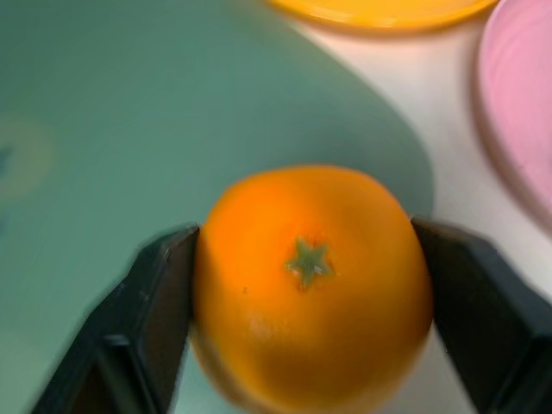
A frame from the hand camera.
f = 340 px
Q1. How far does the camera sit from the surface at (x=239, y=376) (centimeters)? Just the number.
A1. 7.4

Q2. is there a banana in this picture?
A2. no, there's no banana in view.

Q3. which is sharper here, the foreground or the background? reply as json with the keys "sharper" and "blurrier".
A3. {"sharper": "foreground", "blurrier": "background"}

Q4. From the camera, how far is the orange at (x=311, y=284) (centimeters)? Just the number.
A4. 7.4

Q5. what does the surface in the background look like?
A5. it's a white surface with a big muted green area that has a rounded edge.

